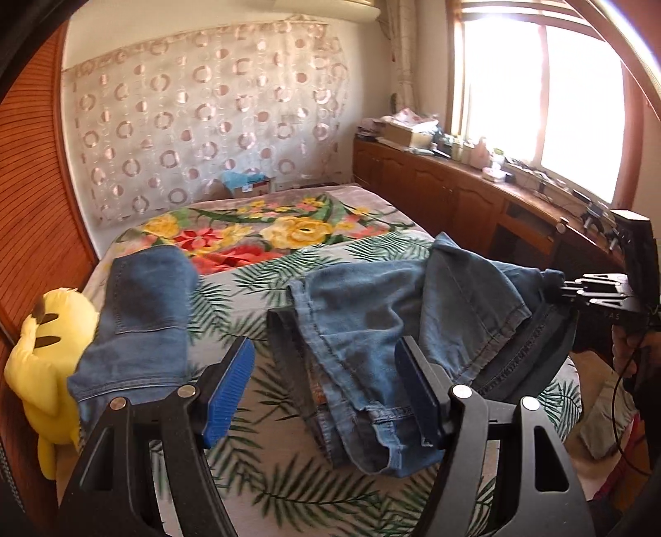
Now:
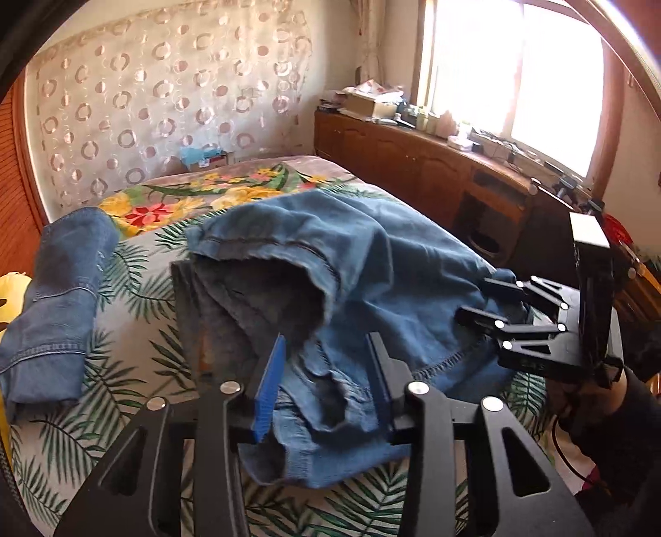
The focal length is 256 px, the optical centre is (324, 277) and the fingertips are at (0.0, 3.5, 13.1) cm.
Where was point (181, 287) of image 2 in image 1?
[275, 330]
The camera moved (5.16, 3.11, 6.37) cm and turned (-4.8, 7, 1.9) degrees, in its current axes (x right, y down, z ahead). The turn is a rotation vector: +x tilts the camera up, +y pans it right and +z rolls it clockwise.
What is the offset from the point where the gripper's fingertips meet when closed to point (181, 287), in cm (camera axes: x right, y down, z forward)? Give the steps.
Same point in image 1: (275, 330)
Lens distortion: too large to triangulate
Depth by eye ≈ 20.9 cm
Right of the camera ≈ -13.2 cm
Down from the camera ≈ 0.9 cm
From the fingertips = (right, down, depth) - fingertips = (-13.2, 0.9, 20.9) - (0.0, 3.5, 13.1) = (-13.2, -2.6, 7.8) cm
Would the fingertips close on that exact spot? no
